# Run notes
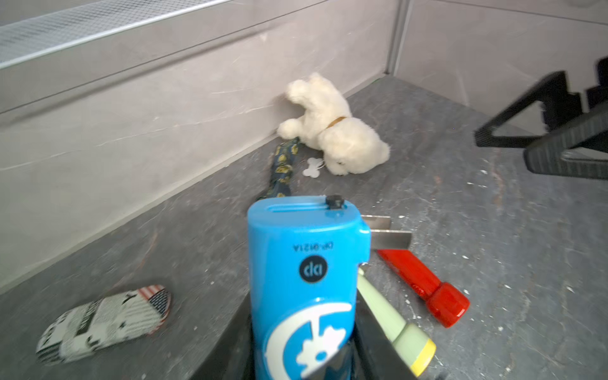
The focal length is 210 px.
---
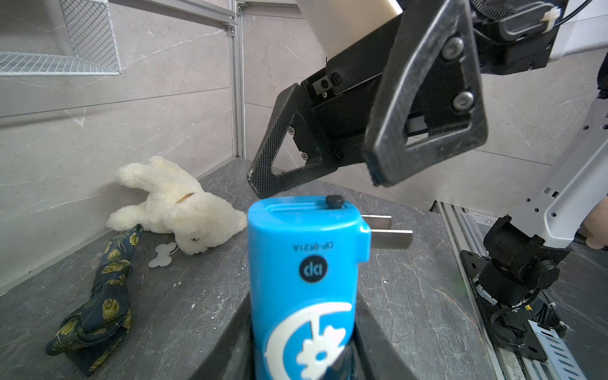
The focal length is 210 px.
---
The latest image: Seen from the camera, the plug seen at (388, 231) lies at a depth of 91 millimetres.
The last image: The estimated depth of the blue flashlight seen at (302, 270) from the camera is 60 millimetres.
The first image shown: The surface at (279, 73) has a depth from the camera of 509 millimetres.
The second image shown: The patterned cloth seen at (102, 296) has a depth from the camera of 294 millimetres.
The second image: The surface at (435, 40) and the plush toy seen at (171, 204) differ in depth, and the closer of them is the surface at (435, 40).
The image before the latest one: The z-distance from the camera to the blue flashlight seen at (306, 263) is 63 millimetres.
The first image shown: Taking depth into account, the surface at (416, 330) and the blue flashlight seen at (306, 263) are 278 millimetres apart.
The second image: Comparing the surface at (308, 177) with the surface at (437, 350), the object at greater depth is the surface at (437, 350).
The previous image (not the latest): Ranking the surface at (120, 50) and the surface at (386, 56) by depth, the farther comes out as the surface at (386, 56).
